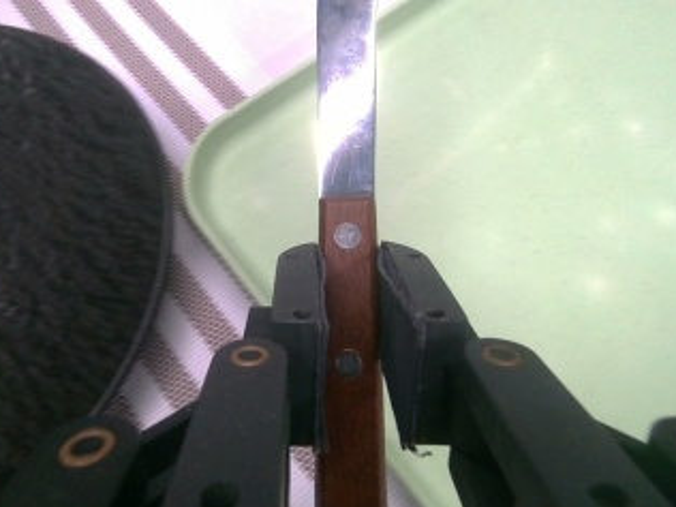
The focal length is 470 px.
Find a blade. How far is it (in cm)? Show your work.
Pixel: (349, 155)
Edge pixels: (319, 98), (373, 98)
Apparent size = 373 - 319 = 54 px
True size ≈ 1.1 cm
Depth = focal length × true size / apparent size = 470 × 1.1 / 54 = 9.6 cm
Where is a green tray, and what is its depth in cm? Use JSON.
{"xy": [567, 108], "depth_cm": 20.6}
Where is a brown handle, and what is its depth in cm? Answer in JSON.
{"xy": [349, 465], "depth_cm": 8.7}
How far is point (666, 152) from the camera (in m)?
0.198
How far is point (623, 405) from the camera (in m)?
0.163
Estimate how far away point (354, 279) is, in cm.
9.2
